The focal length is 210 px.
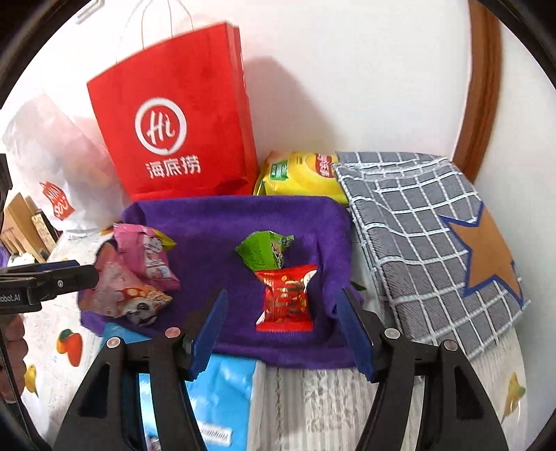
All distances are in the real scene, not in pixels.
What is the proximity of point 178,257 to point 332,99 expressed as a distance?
13.94 inches

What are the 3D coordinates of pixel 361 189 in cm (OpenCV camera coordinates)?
(10.0, -6.0, 25.5)

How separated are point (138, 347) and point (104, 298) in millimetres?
159

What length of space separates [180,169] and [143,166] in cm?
6.8

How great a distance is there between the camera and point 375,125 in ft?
1.116

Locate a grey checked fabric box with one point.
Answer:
(417,225)

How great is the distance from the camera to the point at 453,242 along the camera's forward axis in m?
0.233

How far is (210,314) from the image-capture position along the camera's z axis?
0.283 ft

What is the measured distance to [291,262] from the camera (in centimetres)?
25.1

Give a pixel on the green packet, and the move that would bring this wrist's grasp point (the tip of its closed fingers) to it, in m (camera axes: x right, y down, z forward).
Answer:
(264, 249), offset (-0.018, -0.024, 0.068)

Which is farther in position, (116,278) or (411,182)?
(411,182)

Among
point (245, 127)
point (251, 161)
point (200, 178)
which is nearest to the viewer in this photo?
point (245, 127)

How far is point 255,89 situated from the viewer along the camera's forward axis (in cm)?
29.7

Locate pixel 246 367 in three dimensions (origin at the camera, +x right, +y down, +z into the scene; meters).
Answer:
(-0.025, 0.092, 0.128)

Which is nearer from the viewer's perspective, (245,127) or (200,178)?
(245,127)

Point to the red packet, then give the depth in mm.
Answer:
[284,295], 184 mm

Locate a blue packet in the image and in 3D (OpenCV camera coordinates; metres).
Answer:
[225,381], at (-0.039, 0.100, 0.118)

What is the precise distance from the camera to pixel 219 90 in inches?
7.57

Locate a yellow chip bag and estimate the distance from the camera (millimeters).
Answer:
[299,173], 314 millimeters

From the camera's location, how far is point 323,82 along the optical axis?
0.289 metres

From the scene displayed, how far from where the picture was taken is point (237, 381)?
0.119 metres

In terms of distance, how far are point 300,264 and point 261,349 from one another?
0.375 ft

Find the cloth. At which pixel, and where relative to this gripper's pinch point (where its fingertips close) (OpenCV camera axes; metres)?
(225, 225), offset (-0.082, -0.052, 0.170)
